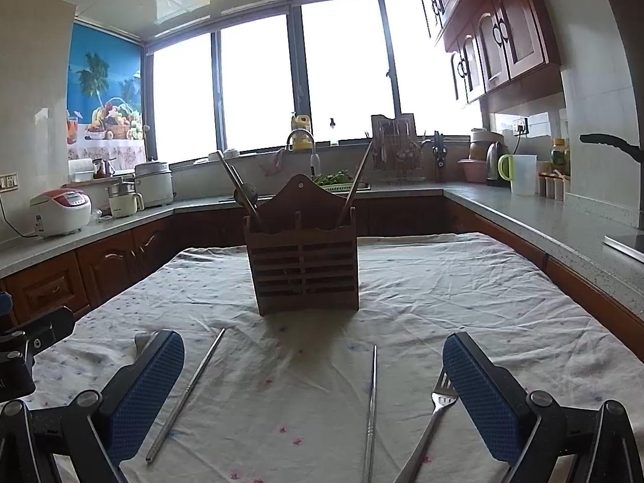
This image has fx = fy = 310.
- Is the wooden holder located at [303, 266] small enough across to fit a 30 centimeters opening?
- Yes.
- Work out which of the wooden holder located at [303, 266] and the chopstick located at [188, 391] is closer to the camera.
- The chopstick.
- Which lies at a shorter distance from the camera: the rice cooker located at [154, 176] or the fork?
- The fork.
